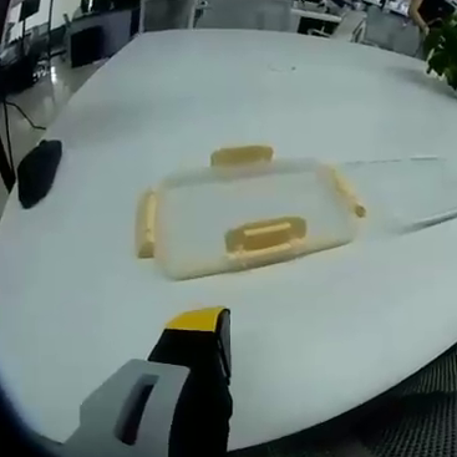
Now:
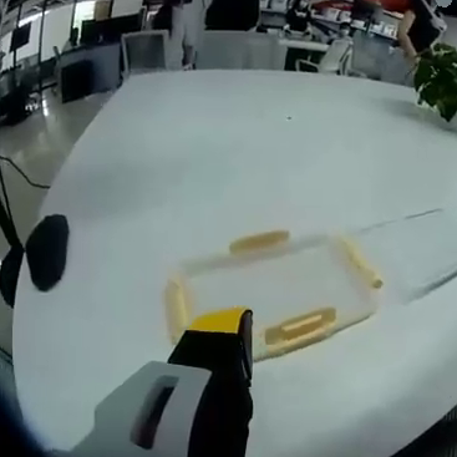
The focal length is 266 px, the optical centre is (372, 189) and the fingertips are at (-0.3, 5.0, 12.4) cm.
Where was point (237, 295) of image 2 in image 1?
[210, 210]
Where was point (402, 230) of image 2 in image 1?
[395, 170]
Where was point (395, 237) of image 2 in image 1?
[386, 175]
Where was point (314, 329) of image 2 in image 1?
[280, 242]
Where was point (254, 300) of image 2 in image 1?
[225, 212]
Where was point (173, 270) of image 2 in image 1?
[153, 184]
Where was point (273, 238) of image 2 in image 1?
[255, 154]
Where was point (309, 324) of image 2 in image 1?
[274, 233]
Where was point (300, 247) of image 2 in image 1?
[285, 169]
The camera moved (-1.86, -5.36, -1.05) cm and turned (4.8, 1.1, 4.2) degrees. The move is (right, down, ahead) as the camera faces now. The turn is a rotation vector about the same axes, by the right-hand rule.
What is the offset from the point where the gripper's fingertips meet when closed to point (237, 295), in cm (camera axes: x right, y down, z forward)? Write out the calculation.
In image 1: (210, 210)
Lens distortion: too large to triangulate
Estimated depth ≈ 20.5 cm
Right of the camera ≈ -12.3 cm
Down from the camera ≈ 9.7 cm
Offset = (right, down, depth) - fingertips = (-12.3, 9.7, 20.5) - (-0.3, 5.0, 12.4) = (-12.0, 4.7, 8.1) cm
If I closed now, would that point be between the fingertips? no
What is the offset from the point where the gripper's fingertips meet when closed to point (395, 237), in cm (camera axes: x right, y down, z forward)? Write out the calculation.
In image 1: (386, 175)
Lens distortion: small
With the camera's turn undone = (386, 175) rotated by (-4.8, -1.1, -4.2) degrees = (381, 196)
Disparity in y = 196 - 237 = -41 px
Pixels from centre = 196 - 189 = 7 px
Depth = (focal length * move down - pixels from centre * move ahead) / disparity = (266 * (-5.36) - 7 * (-1.05)) / (-41) = (-1425.76 - (-7.35)) / (-41) = -1418.41 / (-41) = 34.6 cm
Right of the camera ≈ 3.1 cm
Down from the camera ≈ 6.4 cm
Offset = (right, down, depth) - fingertips = (3.1, 6.4, 34.6) - (-0.3, 5.0, 12.4) = (3.4, 1.4, 22.2) cm
If I closed now, would that point be between the fingertips? no
